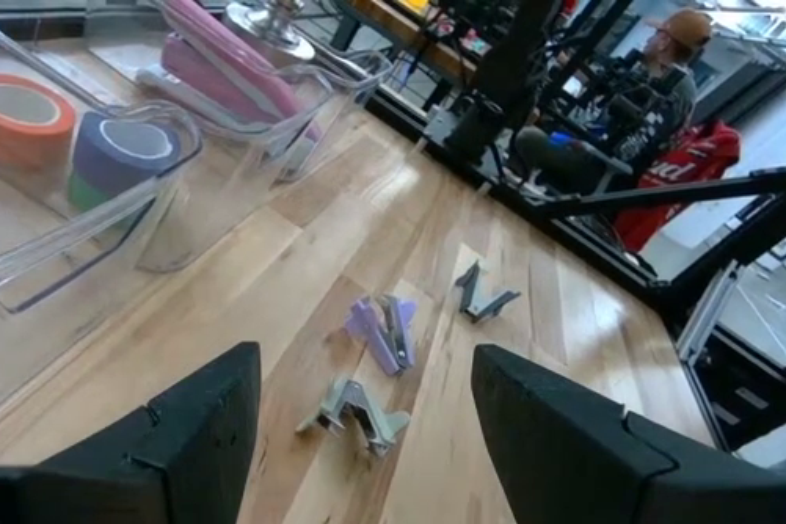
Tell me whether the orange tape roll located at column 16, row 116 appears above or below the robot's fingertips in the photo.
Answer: above
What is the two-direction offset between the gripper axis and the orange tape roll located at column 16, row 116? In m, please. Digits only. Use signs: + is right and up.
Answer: (-0.191, 0.048)
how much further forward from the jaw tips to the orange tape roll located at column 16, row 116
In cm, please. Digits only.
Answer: 21.5
